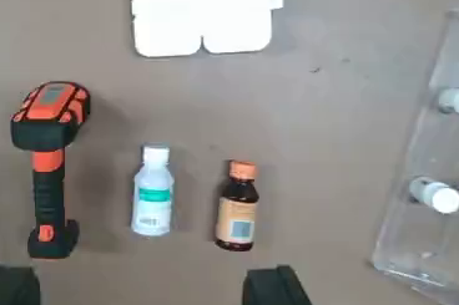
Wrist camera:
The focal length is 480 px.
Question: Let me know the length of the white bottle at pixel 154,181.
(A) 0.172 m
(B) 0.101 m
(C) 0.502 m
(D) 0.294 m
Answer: (B) 0.101 m

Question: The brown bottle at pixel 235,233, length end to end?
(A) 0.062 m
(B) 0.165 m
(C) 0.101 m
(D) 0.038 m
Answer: (C) 0.101 m

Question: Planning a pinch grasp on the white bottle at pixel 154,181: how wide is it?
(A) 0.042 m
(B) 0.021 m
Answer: (A) 0.042 m

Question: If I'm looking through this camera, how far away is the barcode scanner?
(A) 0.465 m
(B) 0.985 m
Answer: (A) 0.465 m

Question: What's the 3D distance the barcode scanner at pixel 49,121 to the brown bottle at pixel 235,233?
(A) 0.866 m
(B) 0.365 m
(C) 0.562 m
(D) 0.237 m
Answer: (D) 0.237 m

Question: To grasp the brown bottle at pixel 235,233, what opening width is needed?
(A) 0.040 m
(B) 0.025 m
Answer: (A) 0.040 m

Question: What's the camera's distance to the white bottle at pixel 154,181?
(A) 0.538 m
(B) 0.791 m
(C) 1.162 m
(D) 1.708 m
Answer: (A) 0.538 m

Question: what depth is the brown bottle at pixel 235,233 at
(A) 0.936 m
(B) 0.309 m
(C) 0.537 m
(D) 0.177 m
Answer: (C) 0.537 m

